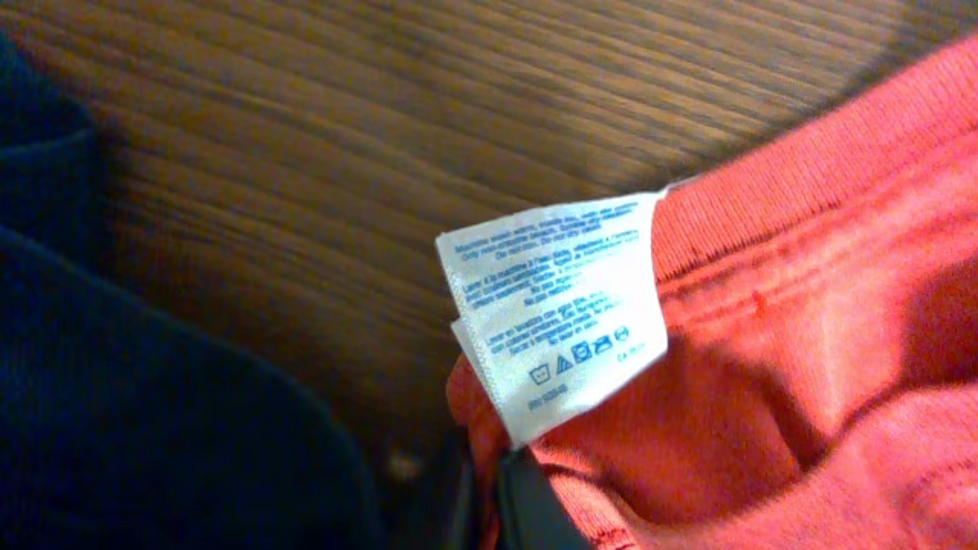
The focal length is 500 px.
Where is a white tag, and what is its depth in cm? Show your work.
Position in the image: (558, 329)
Endpoints: (547, 207), (588, 410)
Apparent span = √((588 - 547)² + (410 - 207)²) = 207 px
True span ≈ 3.8 cm
Depth = focal length · true span / apparent span = 500 · 3.8 / 207 = 9.2 cm
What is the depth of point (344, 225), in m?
0.100
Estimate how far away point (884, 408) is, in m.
0.093
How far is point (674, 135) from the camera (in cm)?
9.4
